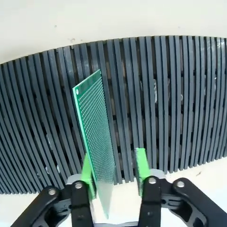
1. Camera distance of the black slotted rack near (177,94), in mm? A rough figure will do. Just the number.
178
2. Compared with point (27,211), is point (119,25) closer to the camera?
nope
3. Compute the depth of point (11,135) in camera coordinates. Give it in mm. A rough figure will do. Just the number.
182
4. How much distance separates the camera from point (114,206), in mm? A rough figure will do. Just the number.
251
